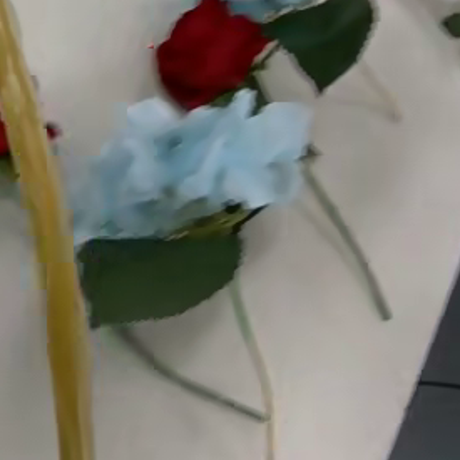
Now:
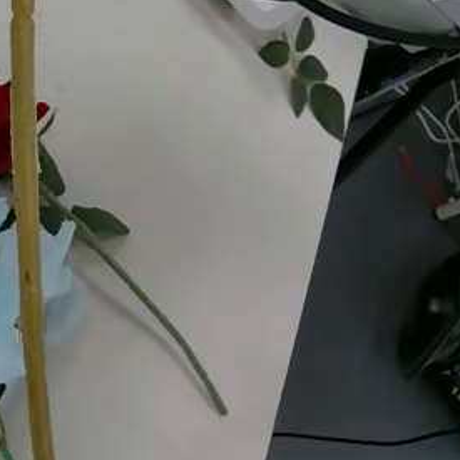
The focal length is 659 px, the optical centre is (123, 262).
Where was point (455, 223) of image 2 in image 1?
out of view
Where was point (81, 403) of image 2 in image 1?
[275, 284]
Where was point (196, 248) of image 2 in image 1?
[373, 182]
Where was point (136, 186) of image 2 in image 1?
[326, 123]
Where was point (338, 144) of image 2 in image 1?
out of view
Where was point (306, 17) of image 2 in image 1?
out of view
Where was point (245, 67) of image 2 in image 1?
[426, 35]
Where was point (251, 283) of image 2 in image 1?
[419, 221]
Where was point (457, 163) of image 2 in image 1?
out of view
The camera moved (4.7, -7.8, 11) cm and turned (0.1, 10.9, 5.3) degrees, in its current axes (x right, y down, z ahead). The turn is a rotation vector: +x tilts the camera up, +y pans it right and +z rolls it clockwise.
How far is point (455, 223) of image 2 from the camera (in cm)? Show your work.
In image 1: out of view, so can't triangulate
Depth: about 281.5 cm
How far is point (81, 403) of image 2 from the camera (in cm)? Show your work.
In image 1: (275, 284)
Lens distortion: small
Corrected for the turn = (275, 284) rotated by (-0.1, -10.9, -5.3) degrees = (149, 277)
Disparity in y = 277 - 403 = -126 px
Pixels from centre = 277 - 262 = 15 px
Depth = (focal length * move down - pixels from centre * move ahead) / disparity = (659 * (-7.8) - 15 * 11) / (-126) = (-5140.2 - 165) / (-126) = -5305.2 / (-126) = 42.1 cm
